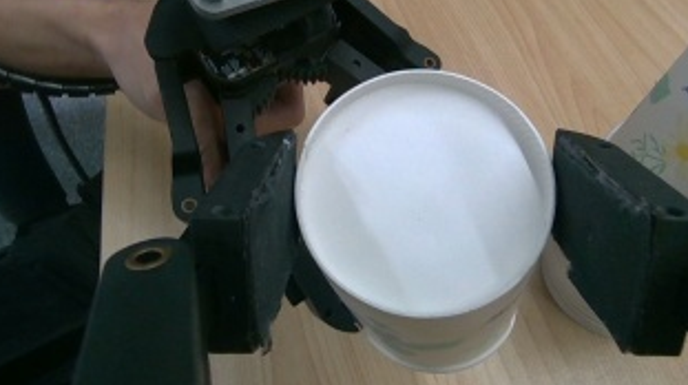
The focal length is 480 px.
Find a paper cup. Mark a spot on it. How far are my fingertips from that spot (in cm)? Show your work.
Where the fingertips would meet: at (419, 164), depth: about 11.2 cm
Paper cup: at (425, 189), depth: about 9.1 cm
Ahead = object depth - fingertip depth = 9.1 - 11.2 = -2.1 cm
Right of the fingertips: about -0.1 cm
Down from the fingertips: about 0.3 cm
Total distance = sqrt(ahead^2 + right^2 + down^2) = sqrt((-2.1)^2 + (-0.1)^2 + 0.3^2) = 2.1 cm
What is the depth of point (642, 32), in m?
0.377
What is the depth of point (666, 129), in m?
0.152
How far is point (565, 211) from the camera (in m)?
0.092
